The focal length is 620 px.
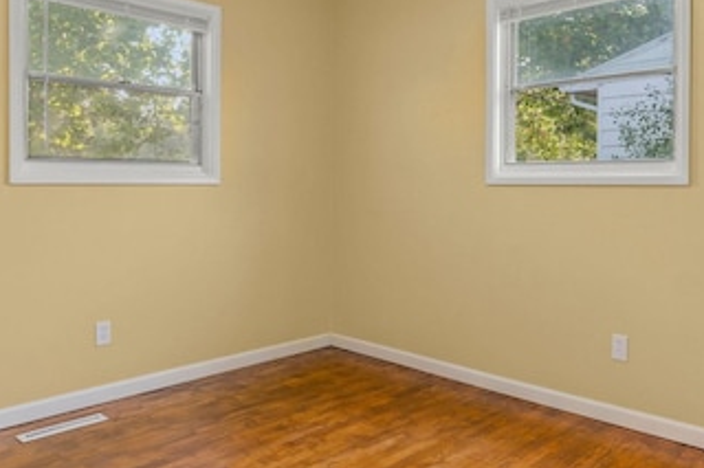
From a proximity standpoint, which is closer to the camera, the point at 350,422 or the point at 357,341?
the point at 350,422

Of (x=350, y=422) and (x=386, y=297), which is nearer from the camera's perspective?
(x=350, y=422)

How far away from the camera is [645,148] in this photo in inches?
113

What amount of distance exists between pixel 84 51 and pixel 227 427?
2064 mm

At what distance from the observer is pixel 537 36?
10.7ft

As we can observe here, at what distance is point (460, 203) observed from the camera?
3670 millimetres

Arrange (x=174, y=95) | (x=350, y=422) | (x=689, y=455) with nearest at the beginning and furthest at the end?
(x=689, y=455) → (x=350, y=422) → (x=174, y=95)

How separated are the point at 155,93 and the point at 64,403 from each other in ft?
5.59

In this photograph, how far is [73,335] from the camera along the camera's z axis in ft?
11.2

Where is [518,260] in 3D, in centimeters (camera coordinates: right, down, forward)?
(93, 14, 338)

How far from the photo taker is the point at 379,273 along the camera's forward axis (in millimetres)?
4222

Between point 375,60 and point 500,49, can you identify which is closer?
point 500,49

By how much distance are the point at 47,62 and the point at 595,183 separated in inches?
111

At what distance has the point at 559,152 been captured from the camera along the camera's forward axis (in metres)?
3.23

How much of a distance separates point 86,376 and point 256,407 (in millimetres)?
897

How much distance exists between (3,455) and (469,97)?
2.85 metres

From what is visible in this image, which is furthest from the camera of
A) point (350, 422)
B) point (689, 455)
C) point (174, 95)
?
point (174, 95)

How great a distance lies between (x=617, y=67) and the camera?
294 cm

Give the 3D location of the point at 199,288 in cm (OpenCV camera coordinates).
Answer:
(-89, 31, 389)

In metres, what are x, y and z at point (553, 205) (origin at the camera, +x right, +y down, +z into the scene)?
(1.07, -0.16, 3.19)

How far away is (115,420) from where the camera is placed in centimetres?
328

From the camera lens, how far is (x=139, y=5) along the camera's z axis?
351 cm

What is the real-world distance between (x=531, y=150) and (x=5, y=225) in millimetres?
2672
